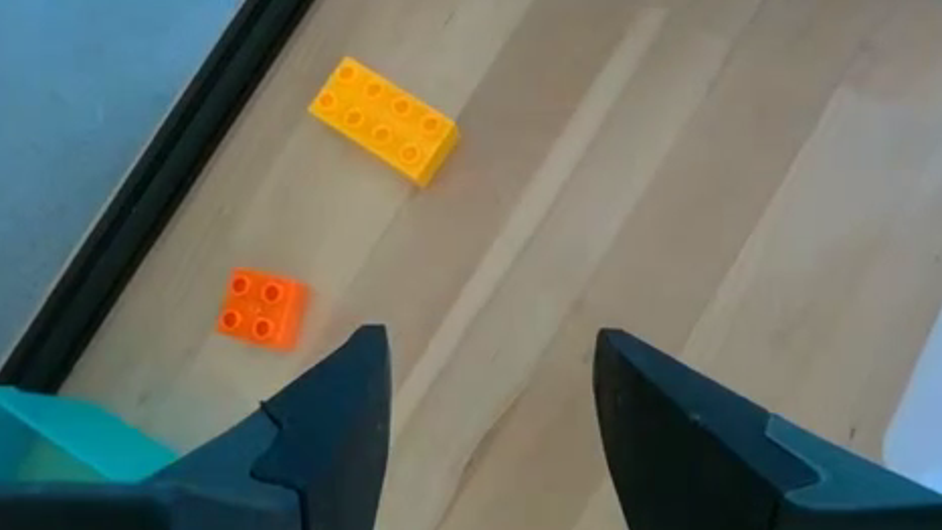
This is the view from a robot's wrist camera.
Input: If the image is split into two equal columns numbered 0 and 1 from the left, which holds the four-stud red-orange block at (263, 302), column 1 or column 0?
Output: column 0
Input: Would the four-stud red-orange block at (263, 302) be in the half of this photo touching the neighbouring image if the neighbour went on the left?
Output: yes
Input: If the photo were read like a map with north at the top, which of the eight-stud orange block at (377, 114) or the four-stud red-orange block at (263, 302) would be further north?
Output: the eight-stud orange block
